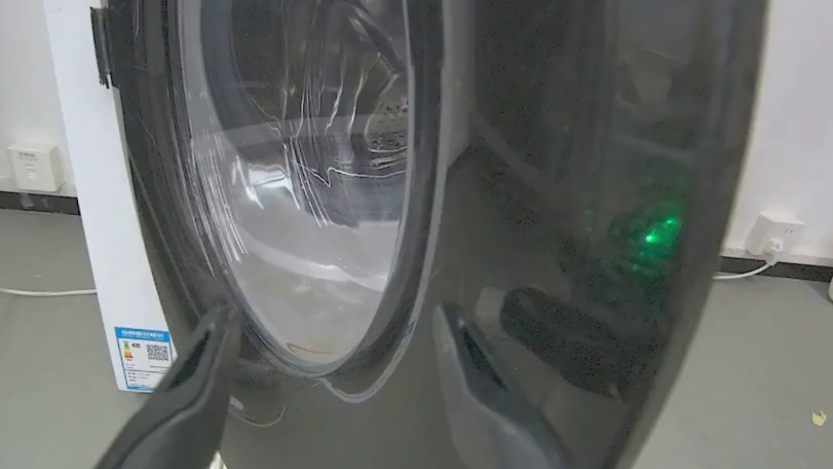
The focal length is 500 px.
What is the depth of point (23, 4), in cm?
92.0
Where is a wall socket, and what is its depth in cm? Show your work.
Position in the image: (780, 228)
Edge pixels: (763, 257), (785, 213)
Size in the image = sqrt((785 - 763)^2 + (257 - 213)^2) = 49 px
True size ≈ 10.6 cm
Depth = focal length * true size / size in the image = 500 * 10.6 / 49 = 108.2 cm
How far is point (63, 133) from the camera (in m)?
1.054
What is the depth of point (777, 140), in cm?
101.1
